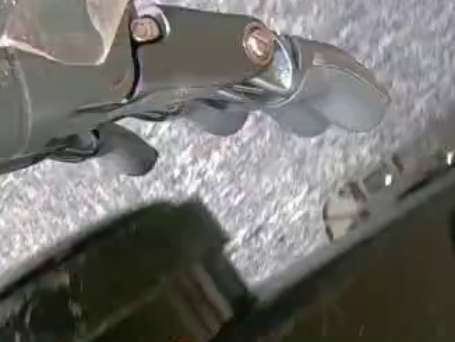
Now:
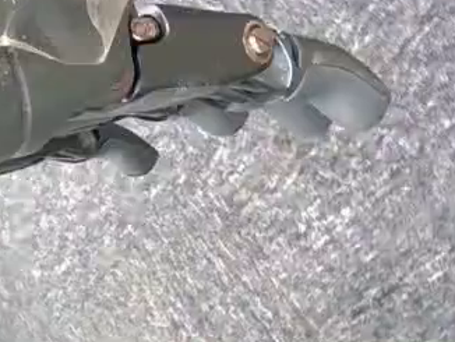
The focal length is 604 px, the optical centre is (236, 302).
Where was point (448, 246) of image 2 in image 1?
[306, 187]
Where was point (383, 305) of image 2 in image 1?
[251, 244]
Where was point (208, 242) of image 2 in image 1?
[89, 186]
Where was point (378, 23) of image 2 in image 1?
out of view
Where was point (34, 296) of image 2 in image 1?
out of view
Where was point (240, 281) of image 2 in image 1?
hidden
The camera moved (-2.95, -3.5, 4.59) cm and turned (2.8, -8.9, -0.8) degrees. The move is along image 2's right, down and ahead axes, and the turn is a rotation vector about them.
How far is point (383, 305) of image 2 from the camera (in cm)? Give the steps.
Same point in image 1: (251, 244)
Lens distortion: small
Without the rotation = (251, 244) rotated by (-2.8, 8.9, 0.8) degrees = (346, 274)
Parallax in x = 346 − 383 = -37 px
Pixels from centre = 346 − 236 = 110 px
Depth = (focal length × move right − pixels from centre × move ahead) / parallax = (604 × (-2.95) − 110 × 4.59) / (-37) = (-1781.8 − 504.9) / (-37) = -2286.7 / (-37) = 61.8 cm
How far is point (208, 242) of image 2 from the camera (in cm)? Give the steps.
Same point in image 1: (89, 186)
Lens distortion: small
Without the rotation = (89, 186) rotated by (-2.8, 8.9, 0.8) degrees = (188, 218)
Parallax in y = 218 − 242 = -24 px
Pixels from centre = 218 − 302 = -84 px
Depth = (focal length × move down − pixels from centre × move ahead) / parallax = (604 × (-3.5) − (-84) × 4.59) / (-24) = (-2114 − (-385.56)) / (-24) = -1728.44 / (-24) = 72.0 cm
